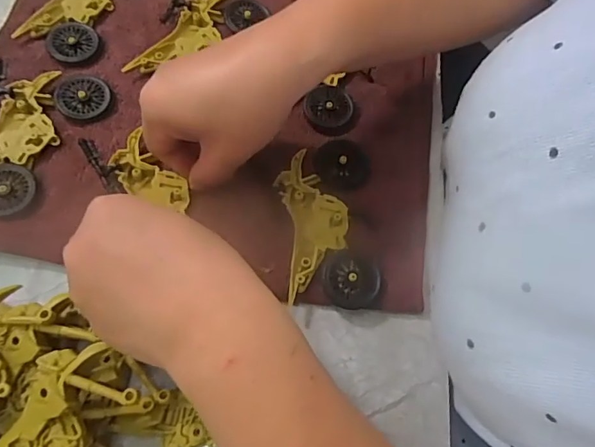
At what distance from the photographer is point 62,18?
0.38m

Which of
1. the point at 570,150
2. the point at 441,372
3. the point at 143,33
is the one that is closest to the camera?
the point at 570,150

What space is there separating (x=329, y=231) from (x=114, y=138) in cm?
16.7

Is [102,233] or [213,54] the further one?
[213,54]

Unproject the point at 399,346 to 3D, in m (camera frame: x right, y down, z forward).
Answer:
(0.065, 0.077, 0.293)

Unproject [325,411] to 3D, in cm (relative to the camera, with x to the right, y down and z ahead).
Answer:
(1.2, 7.6, 19.1)

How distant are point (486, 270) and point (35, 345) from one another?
0.752 ft

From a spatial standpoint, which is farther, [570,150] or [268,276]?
[268,276]

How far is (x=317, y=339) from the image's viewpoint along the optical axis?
292 millimetres

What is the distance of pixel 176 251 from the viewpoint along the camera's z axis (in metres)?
0.21

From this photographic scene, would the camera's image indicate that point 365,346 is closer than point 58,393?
No

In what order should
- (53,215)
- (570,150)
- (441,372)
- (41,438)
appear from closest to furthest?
(570,150)
(41,438)
(441,372)
(53,215)

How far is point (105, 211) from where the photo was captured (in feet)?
0.73

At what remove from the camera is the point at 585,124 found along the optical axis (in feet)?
0.64

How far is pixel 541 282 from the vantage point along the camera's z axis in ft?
0.65

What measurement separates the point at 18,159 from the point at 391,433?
297mm

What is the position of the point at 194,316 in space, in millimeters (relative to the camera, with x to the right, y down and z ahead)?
(-43, 39, 200)

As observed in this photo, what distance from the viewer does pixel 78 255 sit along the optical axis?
0.22 m

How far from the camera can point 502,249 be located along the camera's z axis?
22.0 cm

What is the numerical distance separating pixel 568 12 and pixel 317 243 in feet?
0.61

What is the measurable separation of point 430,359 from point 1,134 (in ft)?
1.06

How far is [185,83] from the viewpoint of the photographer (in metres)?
0.25

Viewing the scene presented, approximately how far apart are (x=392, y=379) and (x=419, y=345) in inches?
1.09
